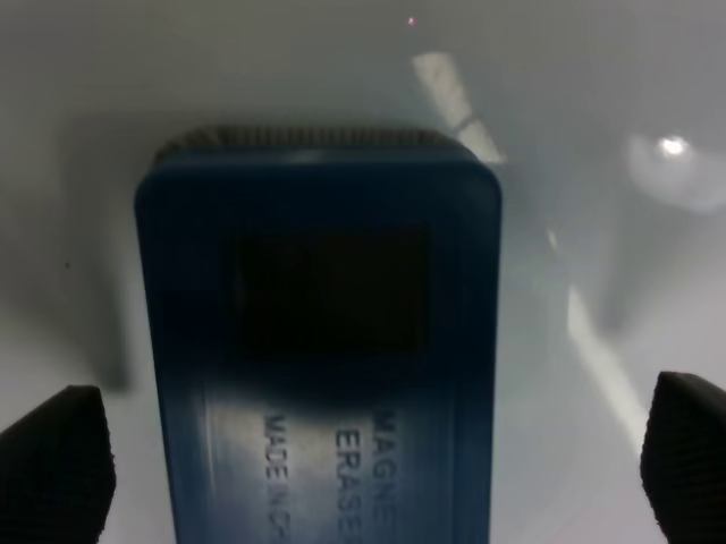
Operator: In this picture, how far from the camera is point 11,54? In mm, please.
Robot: 115 mm from the camera.
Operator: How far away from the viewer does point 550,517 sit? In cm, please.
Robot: 15.6 cm.
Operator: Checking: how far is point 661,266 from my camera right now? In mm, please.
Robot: I'd say 140 mm.
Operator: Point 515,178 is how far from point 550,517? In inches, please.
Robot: Approximately 3.0 in.
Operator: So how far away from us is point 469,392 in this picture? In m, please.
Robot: 0.115 m, roughly.
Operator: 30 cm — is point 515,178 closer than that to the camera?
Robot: Yes.
